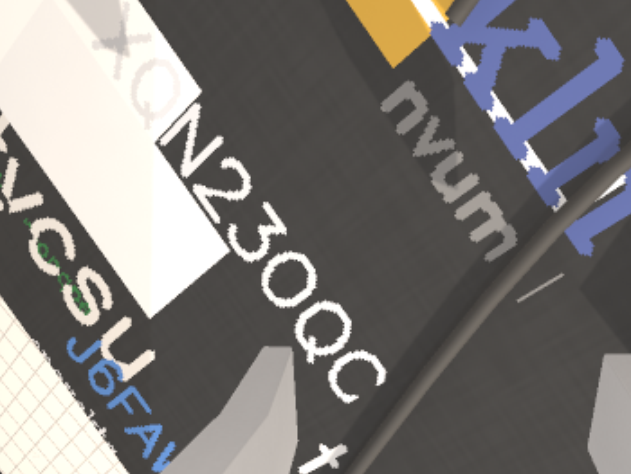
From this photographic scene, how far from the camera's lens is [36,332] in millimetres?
233

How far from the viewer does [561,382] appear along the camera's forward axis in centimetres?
14.7

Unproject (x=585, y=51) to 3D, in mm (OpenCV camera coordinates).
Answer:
(62, -42, 132)

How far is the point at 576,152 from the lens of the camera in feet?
0.45

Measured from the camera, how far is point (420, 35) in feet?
0.49

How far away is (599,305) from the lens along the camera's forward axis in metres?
0.14

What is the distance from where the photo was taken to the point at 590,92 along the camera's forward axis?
0.435ft

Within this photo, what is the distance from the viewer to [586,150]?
13.5 cm

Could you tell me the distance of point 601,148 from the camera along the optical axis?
0.13 metres

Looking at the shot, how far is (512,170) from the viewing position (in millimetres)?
144
